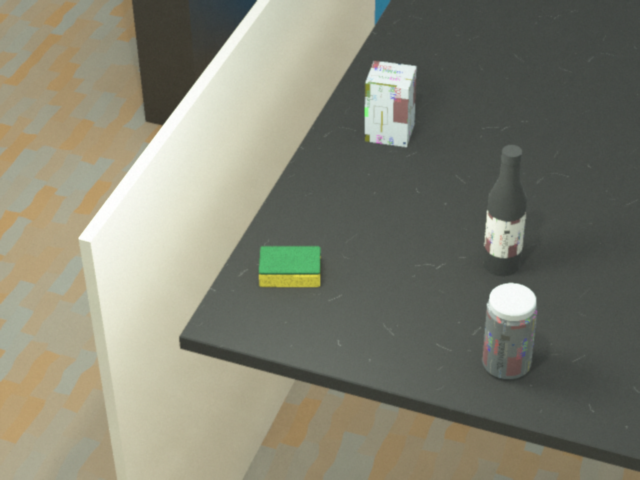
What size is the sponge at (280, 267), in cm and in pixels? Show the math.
Real size ≈ 9.5 cm
Endpoints: (259, 267), (319, 267)
Size in the image = 319 − 259 = 60 px
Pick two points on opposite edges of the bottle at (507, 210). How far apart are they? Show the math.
Real size ≈ 5.9 cm
Endpoints: (487, 208), (525, 212)
Size in the image = √((525 − 487)² + (212 − 208)²) = 38 px
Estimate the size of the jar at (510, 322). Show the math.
Real size ≈ 14.6 cm
Endpoints: (506, 378), (514, 284)
Size in the image = √((514 − 506)² + (378 − 284)²) = 94 px
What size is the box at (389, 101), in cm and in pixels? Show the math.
Real size ≈ 14.4 cm
Endpoints: (388, 144), (391, 63)
Size in the image = √((391 − 388)² + (144 − 63)²) = 81 px
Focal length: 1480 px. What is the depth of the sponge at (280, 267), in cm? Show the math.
Depth = focal length × real size / size in the image = 1480 × 9.5 / 60 = 234.3 cm
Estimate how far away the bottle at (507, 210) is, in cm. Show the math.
Depth = focal length × real size / size in the image = 1480 × 5.9 / 38 = 229.8 cm
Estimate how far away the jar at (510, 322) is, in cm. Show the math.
Depth = focal length × real size / size in the image = 1480 × 14.6 / 94 = 229.9 cm
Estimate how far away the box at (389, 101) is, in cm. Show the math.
Depth = focal length × real size / size in the image = 1480 × 14.4 / 81 = 263.1 cm
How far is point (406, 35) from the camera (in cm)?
289.8
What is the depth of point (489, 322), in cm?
214.9
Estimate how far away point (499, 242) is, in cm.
232.8
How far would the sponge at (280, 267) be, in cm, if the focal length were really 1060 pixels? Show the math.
Depth = focal length × real size / size in the image = 1060 × 9.5 / 60 = 167.8 cm
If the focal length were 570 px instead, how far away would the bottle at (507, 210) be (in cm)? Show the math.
Depth = focal length × real size / size in the image = 570 × 5.9 / 38 = 88.5 cm
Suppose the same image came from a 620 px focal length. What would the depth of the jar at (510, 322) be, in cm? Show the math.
Depth = focal length × real size / size in the image = 620 × 14.6 / 94 = 96.3 cm
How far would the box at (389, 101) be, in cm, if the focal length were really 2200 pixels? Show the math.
Depth = focal length × real size / size in the image = 2200 × 14.4 / 81 = 391.1 cm
